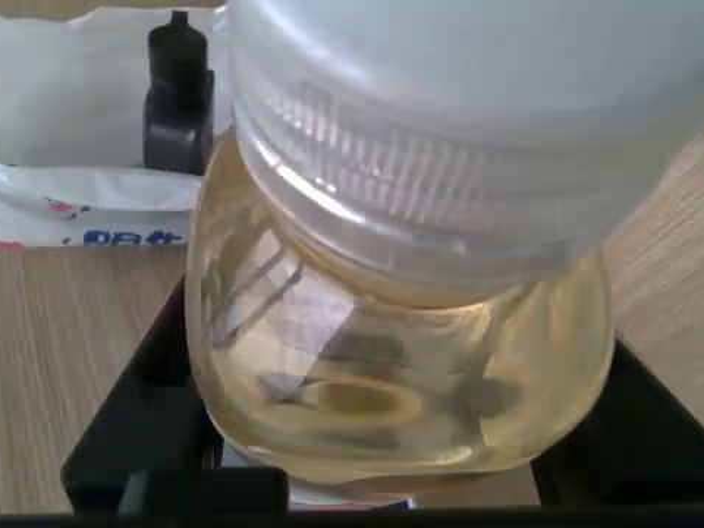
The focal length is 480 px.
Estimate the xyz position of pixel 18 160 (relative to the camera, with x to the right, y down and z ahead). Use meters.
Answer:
(-0.229, -0.071, 0.309)

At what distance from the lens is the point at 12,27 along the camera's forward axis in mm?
303

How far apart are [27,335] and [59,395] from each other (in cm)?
4.3

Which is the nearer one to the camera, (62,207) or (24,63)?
(62,207)

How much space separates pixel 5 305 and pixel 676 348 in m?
0.423

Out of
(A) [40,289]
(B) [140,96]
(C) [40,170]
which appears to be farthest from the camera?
(B) [140,96]

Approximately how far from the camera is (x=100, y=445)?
2.90 inches

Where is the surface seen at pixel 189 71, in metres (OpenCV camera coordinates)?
(-0.089, -0.106, 0.254)

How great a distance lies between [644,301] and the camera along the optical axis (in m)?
0.340

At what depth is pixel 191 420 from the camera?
0.259ft

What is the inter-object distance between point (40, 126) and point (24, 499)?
24.4cm

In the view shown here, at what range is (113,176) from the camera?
0.788 ft

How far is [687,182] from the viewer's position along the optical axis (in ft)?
0.986

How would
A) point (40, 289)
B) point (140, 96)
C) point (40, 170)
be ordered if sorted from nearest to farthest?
point (40, 170) < point (40, 289) < point (140, 96)

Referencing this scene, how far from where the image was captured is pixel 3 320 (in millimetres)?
260

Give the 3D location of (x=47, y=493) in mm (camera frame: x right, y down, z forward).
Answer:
(-148, 112, 221)

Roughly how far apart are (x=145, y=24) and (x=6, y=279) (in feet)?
0.769

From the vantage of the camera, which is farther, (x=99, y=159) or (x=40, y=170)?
(x=99, y=159)

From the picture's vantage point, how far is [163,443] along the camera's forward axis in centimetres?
7.5

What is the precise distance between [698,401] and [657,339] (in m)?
0.044

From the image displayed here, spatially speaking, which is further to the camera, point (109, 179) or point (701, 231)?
point (701, 231)

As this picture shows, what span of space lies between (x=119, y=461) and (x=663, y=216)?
1.126ft

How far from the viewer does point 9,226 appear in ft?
0.814
